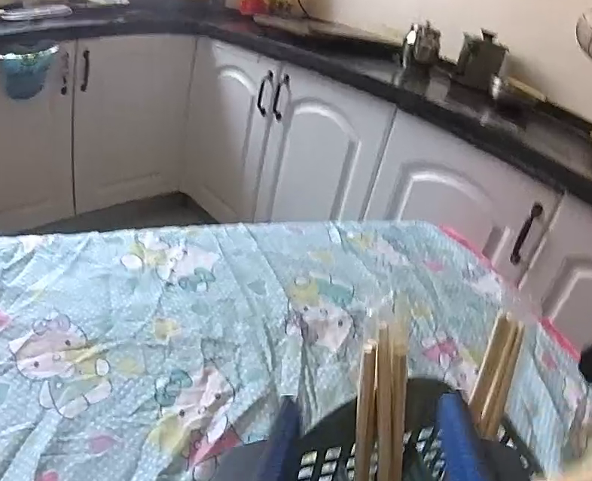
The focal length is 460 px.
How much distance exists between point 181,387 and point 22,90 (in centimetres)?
110.0

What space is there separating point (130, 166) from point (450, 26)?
45.51 inches

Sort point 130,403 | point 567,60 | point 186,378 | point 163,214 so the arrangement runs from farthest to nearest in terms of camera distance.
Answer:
point 163,214
point 567,60
point 186,378
point 130,403

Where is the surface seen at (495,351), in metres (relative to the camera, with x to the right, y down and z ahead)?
(0.113, 0.062, 0.241)

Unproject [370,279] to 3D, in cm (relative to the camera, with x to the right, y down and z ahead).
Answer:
(9.4, 4.9, 57.6)

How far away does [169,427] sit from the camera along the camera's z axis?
0.35 m

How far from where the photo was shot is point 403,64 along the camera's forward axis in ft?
4.09

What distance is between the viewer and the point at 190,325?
454 mm

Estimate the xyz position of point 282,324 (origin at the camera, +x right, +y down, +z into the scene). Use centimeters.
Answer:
(-1.4, 8.7, 47.8)

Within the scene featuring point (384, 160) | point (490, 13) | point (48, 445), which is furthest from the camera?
point (490, 13)

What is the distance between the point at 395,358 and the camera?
0.675 feet

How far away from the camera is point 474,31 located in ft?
4.24

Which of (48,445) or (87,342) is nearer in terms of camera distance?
(48,445)

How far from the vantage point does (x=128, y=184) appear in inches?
61.39

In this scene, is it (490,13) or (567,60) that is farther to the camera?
(490,13)

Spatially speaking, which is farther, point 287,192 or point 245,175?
point 245,175

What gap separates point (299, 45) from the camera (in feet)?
3.70

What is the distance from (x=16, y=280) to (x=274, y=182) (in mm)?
907

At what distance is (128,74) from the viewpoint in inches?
52.51

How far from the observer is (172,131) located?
5.122ft

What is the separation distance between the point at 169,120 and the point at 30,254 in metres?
1.11

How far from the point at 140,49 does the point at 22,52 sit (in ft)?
1.28

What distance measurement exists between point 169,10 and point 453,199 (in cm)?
126.2
